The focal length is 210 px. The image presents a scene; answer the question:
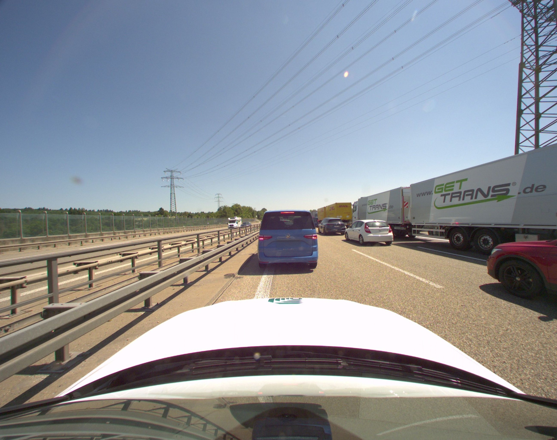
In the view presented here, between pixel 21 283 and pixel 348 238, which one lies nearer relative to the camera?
pixel 21 283

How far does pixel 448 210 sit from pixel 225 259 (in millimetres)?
10646

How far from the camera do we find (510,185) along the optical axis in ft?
24.1

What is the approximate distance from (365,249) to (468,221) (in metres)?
4.42

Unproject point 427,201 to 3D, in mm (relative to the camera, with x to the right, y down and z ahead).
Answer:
(8078, -926, 11598)

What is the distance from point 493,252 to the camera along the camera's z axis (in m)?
4.50

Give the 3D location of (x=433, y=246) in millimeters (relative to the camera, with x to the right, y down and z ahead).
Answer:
(8063, 1444, 11127)

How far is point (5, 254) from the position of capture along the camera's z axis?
16.4 meters

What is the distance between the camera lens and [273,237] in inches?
243

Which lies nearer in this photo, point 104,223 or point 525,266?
point 525,266

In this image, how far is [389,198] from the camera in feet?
52.1

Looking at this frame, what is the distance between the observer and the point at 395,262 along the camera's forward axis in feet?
23.9

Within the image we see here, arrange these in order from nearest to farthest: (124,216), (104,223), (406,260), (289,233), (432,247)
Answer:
(289,233) → (406,260) → (432,247) → (104,223) → (124,216)

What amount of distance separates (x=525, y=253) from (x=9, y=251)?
31.3 metres

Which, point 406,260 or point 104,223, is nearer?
point 406,260

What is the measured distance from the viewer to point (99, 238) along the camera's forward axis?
83.1 ft

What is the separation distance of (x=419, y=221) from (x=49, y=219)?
32906mm

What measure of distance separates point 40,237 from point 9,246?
3.53 meters

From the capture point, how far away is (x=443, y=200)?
10348 mm

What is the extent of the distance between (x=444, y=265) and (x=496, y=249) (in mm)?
2432

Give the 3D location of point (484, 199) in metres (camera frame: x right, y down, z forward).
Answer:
(8.10, -0.76, 8.37)

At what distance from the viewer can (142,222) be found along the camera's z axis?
3502 centimetres

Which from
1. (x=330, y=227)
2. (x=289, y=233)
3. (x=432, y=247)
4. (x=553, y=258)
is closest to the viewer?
(x=553, y=258)
